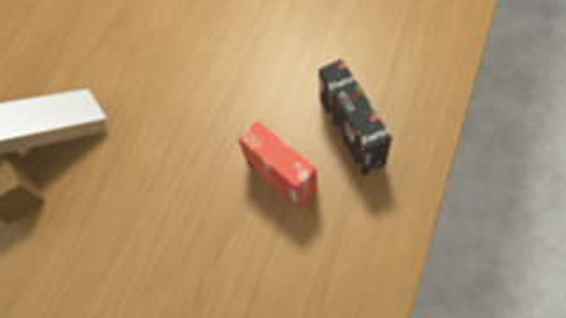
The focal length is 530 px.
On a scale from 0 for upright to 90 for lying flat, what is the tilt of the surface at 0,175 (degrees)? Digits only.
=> 89
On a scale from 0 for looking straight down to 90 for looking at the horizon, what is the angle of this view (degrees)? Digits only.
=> 26
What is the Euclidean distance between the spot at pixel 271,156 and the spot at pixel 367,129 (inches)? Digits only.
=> 3.5
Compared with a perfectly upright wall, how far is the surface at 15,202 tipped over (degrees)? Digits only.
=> 0
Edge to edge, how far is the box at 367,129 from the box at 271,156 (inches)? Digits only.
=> 1.8
